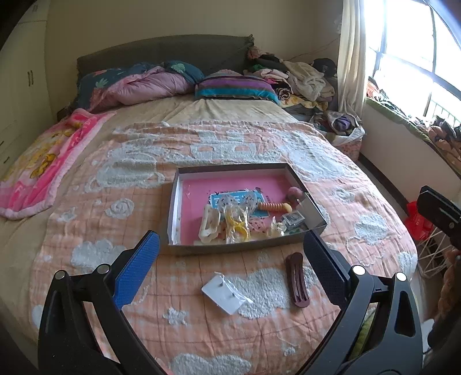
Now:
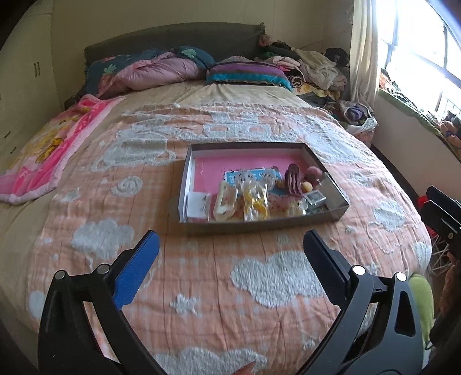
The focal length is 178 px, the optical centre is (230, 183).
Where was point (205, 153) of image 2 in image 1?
[192, 176]
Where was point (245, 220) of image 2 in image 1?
[227, 242]
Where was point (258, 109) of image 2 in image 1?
[244, 127]
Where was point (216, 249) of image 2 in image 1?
[202, 267]
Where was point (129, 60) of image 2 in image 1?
[119, 75]
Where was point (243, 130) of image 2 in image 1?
[228, 150]
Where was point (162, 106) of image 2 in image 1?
[151, 124]
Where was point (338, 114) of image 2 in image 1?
[325, 125]
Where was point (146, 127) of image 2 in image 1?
[136, 147]
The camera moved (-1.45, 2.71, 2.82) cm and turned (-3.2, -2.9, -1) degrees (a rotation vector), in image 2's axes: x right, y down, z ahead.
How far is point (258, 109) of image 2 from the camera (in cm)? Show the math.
Same point in image 1: (244, 127)
Lens distortion: too large to triangulate
Depth by eye ≈ 70.6 cm
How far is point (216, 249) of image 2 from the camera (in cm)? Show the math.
Same point in image 1: (202, 267)
Lens distortion: too large to triangulate
Depth by eye ≈ 25.9 cm
